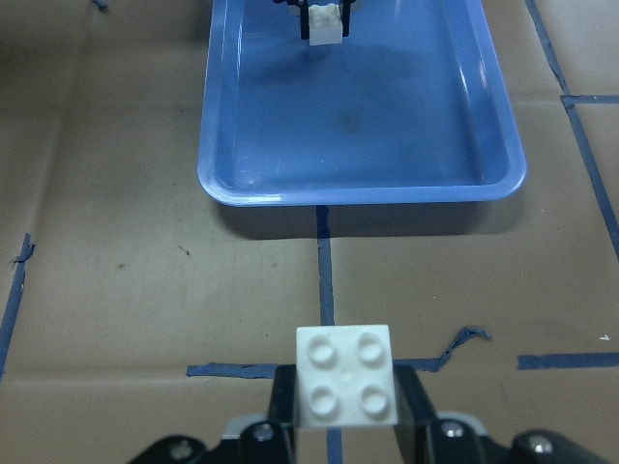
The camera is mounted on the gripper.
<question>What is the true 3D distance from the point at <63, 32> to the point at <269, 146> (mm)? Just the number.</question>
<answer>275</answer>
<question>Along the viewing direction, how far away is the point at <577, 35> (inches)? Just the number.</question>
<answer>18.3</answer>
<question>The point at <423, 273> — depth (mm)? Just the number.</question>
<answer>349</answer>
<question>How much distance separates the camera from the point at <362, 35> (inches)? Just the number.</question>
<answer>18.4</answer>
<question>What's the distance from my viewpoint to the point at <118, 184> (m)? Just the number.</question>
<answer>0.389</answer>
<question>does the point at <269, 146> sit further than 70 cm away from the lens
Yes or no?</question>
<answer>no</answer>
